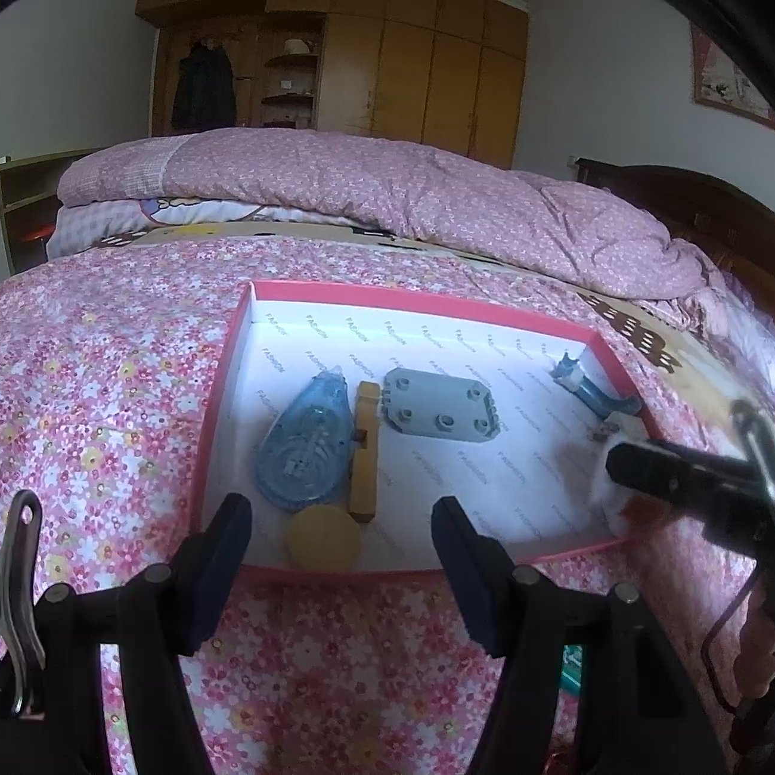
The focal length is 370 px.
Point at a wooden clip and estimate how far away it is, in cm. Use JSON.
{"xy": [365, 446], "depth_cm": 17.3}
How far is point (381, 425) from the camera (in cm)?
19.2
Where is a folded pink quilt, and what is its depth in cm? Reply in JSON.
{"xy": [383, 186], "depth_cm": 59.5}
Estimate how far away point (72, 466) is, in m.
0.151
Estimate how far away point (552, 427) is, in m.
0.211
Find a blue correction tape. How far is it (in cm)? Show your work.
Position in the image: (303, 445)
Endpoints: (275, 419), (349, 466)
Apparent span = sqrt((349 - 275)**2 + (466 - 419)**2) = 88 px
Actual span ~ 4.0 cm
Depth = focal length * actual span / apparent span = 370 * 4.0 / 88 = 16.8 cm
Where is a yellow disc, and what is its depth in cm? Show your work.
Position in the image: (322, 536)
Endpoints: (283, 538), (362, 538)
Apparent span = 362 - 283 = 79 px
Actual span ~ 3.1 cm
Depth = focal length * actual span / apparent span = 370 * 3.1 / 79 = 14.5 cm
